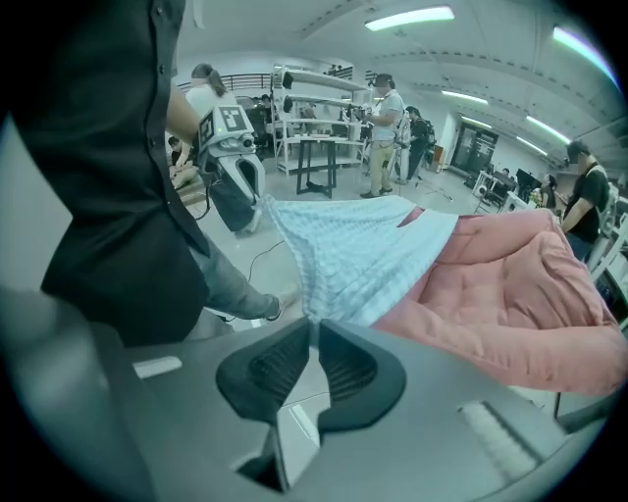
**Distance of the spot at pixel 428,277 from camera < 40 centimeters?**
No.

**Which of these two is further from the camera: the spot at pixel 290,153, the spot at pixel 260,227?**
the spot at pixel 290,153

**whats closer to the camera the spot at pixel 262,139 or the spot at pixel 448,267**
The closer one is the spot at pixel 448,267.

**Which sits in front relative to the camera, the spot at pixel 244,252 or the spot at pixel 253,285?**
Closer: the spot at pixel 253,285

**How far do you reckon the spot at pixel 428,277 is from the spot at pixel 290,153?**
Around 389 centimeters, point to point.

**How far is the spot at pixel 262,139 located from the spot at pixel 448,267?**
Just about 428 centimeters.

